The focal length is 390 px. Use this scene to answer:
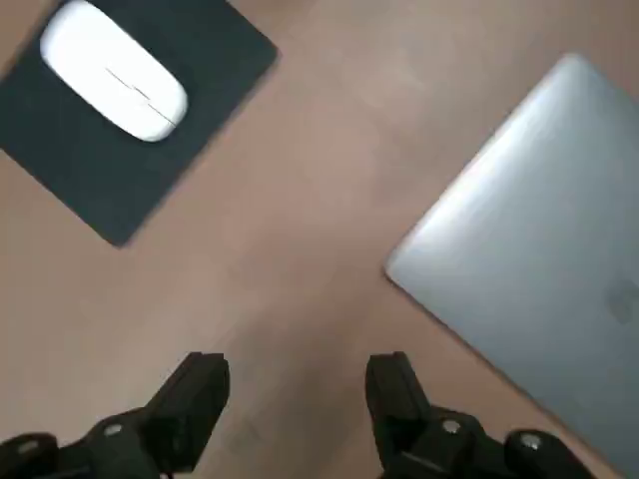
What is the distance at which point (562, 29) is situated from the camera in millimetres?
278

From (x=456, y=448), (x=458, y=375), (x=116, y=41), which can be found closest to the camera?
(x=456, y=448)

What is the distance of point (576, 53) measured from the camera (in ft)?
0.917

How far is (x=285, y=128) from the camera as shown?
29.7 centimetres

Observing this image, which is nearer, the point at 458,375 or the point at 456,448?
the point at 456,448

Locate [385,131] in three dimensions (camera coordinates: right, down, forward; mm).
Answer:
(48, -86, 293)

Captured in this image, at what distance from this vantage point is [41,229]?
1.040ft

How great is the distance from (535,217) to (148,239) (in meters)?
0.304

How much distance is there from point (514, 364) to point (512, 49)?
24.0 centimetres

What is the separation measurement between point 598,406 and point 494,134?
229 mm

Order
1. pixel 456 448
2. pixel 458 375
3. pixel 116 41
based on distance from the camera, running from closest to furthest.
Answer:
pixel 456 448
pixel 116 41
pixel 458 375

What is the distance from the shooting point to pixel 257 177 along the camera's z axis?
0.992 ft

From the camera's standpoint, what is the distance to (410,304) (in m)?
0.306

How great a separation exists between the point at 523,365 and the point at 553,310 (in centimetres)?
4.9

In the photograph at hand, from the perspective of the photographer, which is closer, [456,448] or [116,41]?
[456,448]

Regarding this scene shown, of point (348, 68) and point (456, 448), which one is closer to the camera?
point (456, 448)

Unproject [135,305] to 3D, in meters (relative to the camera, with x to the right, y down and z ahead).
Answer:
(-0.156, 0.052, 0.320)

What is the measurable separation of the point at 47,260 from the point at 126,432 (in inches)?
11.70

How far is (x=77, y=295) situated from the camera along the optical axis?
0.322 m

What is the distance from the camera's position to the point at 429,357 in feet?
1.015

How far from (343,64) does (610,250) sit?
24.6 cm

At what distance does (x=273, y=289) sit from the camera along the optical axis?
311mm

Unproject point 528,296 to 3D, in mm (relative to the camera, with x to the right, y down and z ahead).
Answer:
(159, 41, 297)
